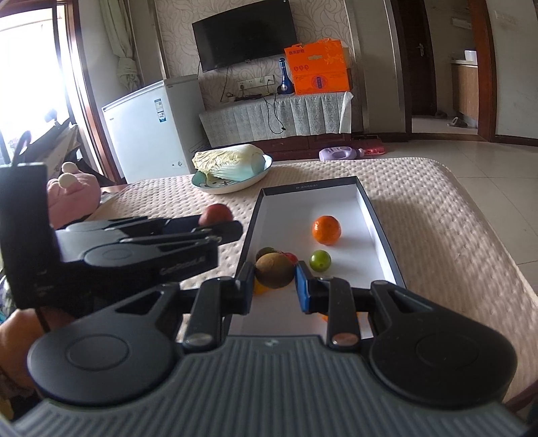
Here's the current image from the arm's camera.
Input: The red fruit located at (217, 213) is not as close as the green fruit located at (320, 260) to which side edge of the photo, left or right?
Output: Right
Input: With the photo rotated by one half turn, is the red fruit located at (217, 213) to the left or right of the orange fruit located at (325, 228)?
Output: Right
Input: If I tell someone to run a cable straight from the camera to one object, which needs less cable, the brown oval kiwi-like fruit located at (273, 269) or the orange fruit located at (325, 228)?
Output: The brown oval kiwi-like fruit
